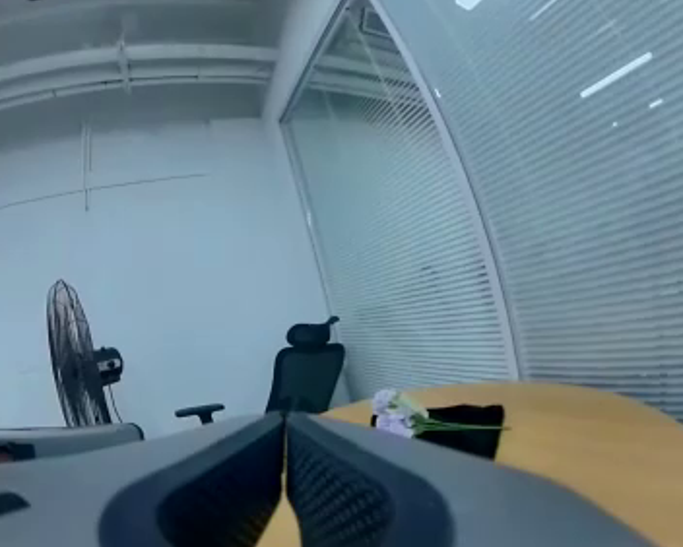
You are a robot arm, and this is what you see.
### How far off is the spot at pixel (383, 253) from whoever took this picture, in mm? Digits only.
1293

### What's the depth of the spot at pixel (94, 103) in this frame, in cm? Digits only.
149.8

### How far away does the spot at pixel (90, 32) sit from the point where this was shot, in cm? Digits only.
129.5

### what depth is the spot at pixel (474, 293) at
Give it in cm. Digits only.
93.3

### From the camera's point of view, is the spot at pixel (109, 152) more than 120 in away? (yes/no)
no

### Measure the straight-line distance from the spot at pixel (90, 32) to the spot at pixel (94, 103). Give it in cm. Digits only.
62.1

